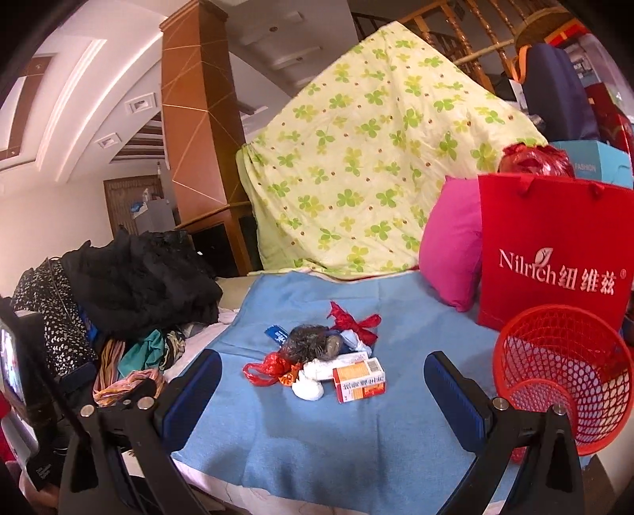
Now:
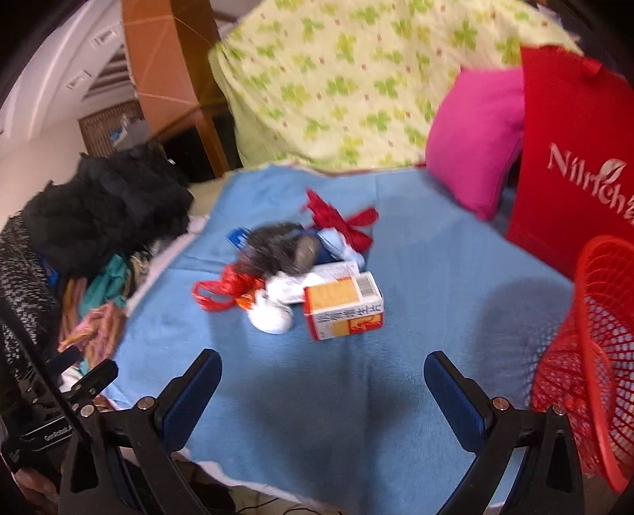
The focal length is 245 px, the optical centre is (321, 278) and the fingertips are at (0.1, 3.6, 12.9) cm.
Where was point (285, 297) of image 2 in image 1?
[317, 375]
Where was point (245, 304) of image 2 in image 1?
[286, 382]
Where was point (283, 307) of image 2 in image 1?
[317, 382]
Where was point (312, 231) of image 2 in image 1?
[335, 332]
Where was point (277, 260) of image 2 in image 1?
[314, 351]
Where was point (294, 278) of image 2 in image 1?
[325, 363]
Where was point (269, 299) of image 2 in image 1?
[307, 376]
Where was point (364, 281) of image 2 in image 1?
[372, 363]
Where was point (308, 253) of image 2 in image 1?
[335, 346]
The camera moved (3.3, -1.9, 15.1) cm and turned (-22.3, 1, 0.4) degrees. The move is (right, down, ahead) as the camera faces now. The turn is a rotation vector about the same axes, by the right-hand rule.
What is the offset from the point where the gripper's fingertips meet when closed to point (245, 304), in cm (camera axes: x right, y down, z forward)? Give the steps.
Same point in image 1: (286, 382)
Lens distortion: small
Without the rotation = (286, 382) rotated by (22.3, -1, -0.4) degrees = (285, 281)
Disparity in x = 285 − 245 = 40 px
Pixels from centre = 285 − 321 = -36 px
Depth = (focal length × move right − pixels from centre × move ahead) ÷ disparity = (245 × 3.3 − (-36) × 15.1) ÷ 40 = (808.5 − (-543.6)) ÷ 40 = 1352.1 ÷ 40 = 33.8 cm
Right of the camera ≈ -10.9 cm
Down from the camera ≈ 3.7 cm
Offset = (right, down, depth) − fingertips = (-10.9, 3.7, 33.8) − (0.1, 3.6, 12.9) = (-11.0, 0.1, 20.9) cm
Between the fingers? no
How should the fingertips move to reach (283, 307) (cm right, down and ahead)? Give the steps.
Same point in image 1: (317, 382)
Lens distortion: small
Without the rotation = (317, 382) rotated by (22.3, -1, -0.4) degrees = (314, 281)
Disparity in x = 314 − 283 = 31 px
Pixels from centre = 314 − 321 = -7 px
Depth = (focal length × move right − pixels from centre × move ahead) ÷ disparity = (245 × 3.3 − (-7) × 15.1) ÷ 31 = (808.5 − (-105.7)) ÷ 31 = 914.2 ÷ 31 = 29.5 cm
Right of the camera = (x − centre x) × depth ÷ focal length = (283 − 321) × 29.5 ÷ 245 = -4.6 cm
Down from the camera = (y − centre y) × depth ÷ focal length = (307 − 278) × 29.5 ÷ 245 = 3.5 cm
Offset = (right, down, depth) − fingertips = (-4.6, 3.5, 29.5) − (0.1, 3.6, 12.9) = (-4.7, -0.1, 16.6) cm
Between the fingers? no
